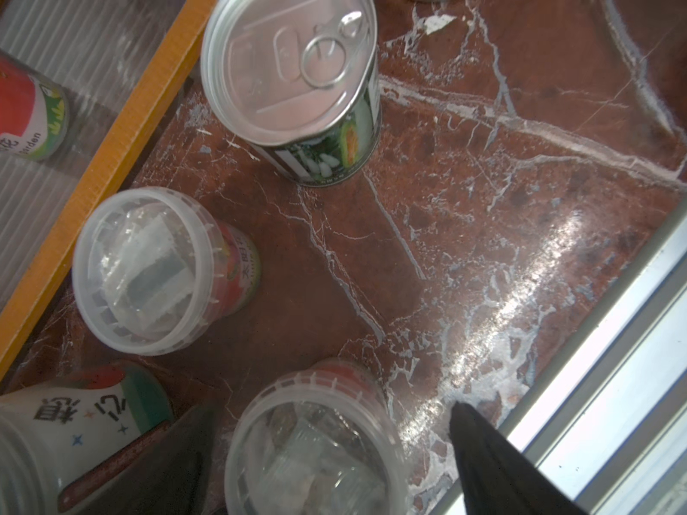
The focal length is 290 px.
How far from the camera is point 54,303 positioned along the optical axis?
0.20 m

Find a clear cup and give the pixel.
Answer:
(312, 455)

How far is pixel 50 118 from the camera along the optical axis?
0.577 ft

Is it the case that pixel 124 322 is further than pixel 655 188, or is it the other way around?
pixel 655 188

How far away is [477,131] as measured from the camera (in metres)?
0.16

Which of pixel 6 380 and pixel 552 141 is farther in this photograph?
pixel 6 380

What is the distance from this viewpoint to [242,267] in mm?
153

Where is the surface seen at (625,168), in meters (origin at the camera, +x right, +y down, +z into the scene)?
(0.139, -0.042, 0.150)

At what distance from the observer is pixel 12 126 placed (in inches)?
6.32

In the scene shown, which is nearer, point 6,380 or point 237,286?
point 237,286

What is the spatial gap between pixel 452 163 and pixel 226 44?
0.12m

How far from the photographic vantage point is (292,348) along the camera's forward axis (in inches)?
6.85

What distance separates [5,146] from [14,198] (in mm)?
70

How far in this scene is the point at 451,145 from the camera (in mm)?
163

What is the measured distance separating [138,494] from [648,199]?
224mm

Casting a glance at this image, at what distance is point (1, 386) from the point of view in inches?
8.26

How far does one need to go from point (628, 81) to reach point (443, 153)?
0.09 metres

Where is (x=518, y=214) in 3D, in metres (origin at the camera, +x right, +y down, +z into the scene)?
(0.092, -0.021, 0.157)
